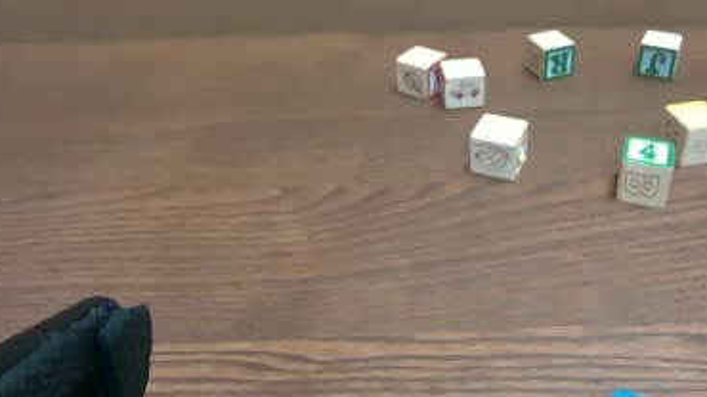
* **the pale cream cube seen at (499, 132) measured width:** 0.035 meters
* **the teal-faced cube seen at (551, 48) depth from viewpoint:** 0.505 meters
* **range to the pale cream cube seen at (499, 132):** 0.395 meters
